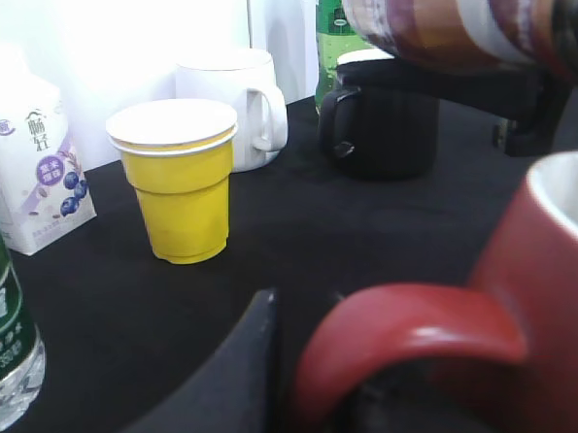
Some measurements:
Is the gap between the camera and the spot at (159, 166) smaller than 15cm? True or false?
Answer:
false
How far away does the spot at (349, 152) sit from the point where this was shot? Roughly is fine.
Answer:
0.38m
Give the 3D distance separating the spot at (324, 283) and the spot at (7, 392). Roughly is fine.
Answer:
0.15m
